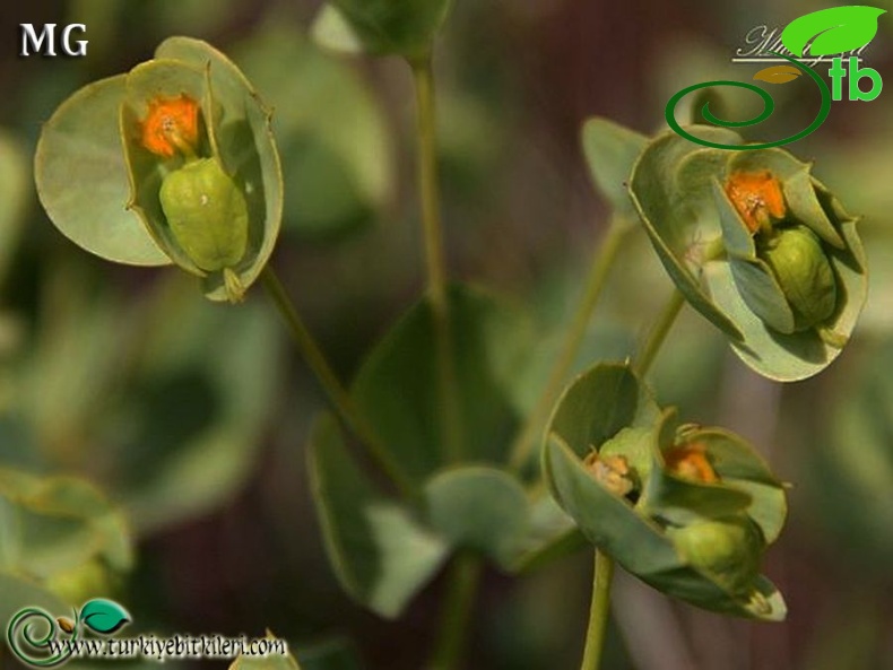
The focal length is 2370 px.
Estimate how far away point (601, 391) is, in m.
0.089
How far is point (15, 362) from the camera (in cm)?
13.2
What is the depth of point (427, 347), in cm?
11.2
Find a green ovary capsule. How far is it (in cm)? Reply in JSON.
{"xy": [206, 214], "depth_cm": 9.1}
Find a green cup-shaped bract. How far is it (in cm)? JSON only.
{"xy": [132, 175], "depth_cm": 9.1}
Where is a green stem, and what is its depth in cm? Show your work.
Pixel: (436, 251)
Opposite edges: (423, 58), (453, 458)
Size in the image = sqrt((453 - 423)**2 + (458 - 58)**2) = 401 px
Physical size ~ 1.8 cm
Depth = focal length * physical size / size in the image = 2370 * 1.8 / 401 = 10.6 cm
